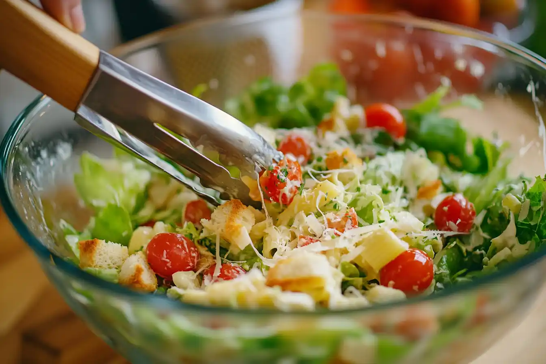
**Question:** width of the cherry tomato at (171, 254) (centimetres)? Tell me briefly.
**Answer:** Maybe 2.6cm.

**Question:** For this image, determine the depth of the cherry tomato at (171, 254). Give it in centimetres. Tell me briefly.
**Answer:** Its depth is about 38.4cm.

